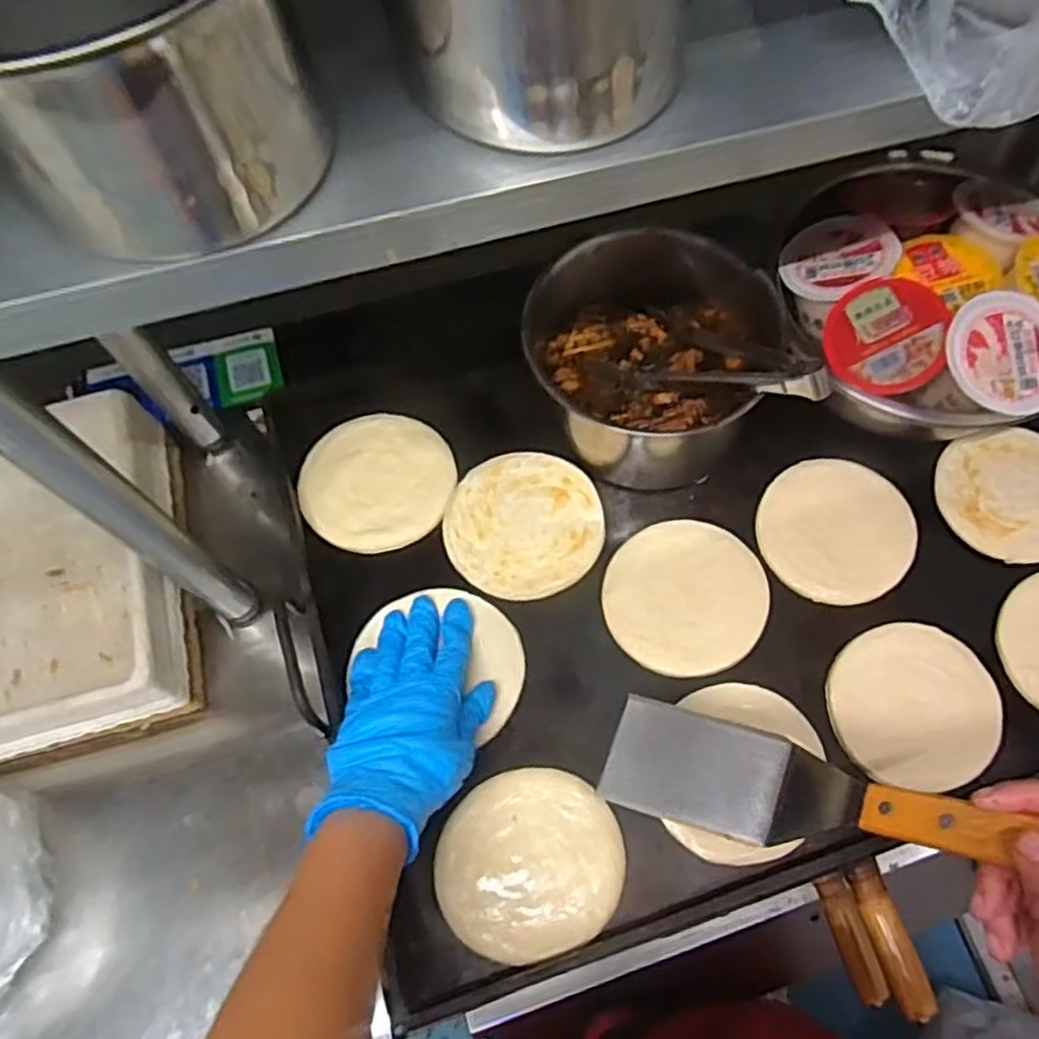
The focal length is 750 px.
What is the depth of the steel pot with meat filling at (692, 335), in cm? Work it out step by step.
Endpoints: (584, 240), (712, 470)
True size ~ 20.4 cm
Size in pixels = sqrt((712 - 584)**2 + (470 - 240)**2) = 263 px
Depth = focal length * true size / size in pixels = 750 * 20.4 / 263 = 58.2 cm
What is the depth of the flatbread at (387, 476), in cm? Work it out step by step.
Endpoints: (297, 480), (459, 480)
True size ~ 13.0 cm
Size in pixels = 459 - 297 = 162 px
Depth = focal length * true size / size in pixels = 750 * 13.0 / 162 = 60.2 cm
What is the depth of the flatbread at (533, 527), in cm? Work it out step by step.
Endpoints: (441, 528), (605, 527)
True size ~ 13.1 cm
Size in pixels = sqrt((605 - 441)**2 + (528 - 527)**2) = 164 px
Depth = focal length * true size / size in pixels = 750 * 13.1 / 164 = 59.9 cm
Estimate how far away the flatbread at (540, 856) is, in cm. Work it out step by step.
Endpoints: (529, 767), (529, 965)
True size ~ 13.4 cm
Size in pixels = 965 - 767 = 198 px
Depth = focal length * true size / size in pixels = 750 * 13.4 / 198 = 50.8 cm
